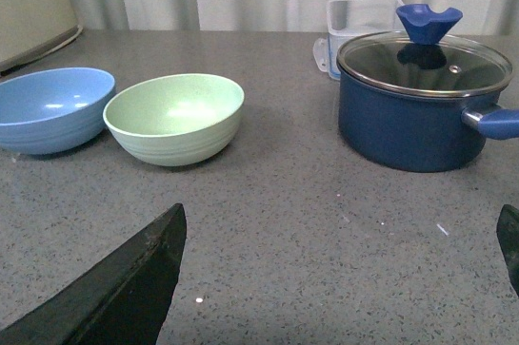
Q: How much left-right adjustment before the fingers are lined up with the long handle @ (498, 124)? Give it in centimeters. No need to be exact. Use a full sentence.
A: Seen from the wrist camera, the long handle @ (498, 124) is offset from the fingertips by 14cm to the right.
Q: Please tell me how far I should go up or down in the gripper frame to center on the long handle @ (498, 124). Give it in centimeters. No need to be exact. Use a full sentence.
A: The up/down offset of the long handle @ (498, 124) from the tool axis, in gripper coordinates, is 7cm down.
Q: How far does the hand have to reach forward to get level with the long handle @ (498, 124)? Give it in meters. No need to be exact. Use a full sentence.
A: Ignoring sideways offset, the long handle @ (498, 124) is ahead of the fingertips along the tool axis by 0.18m.
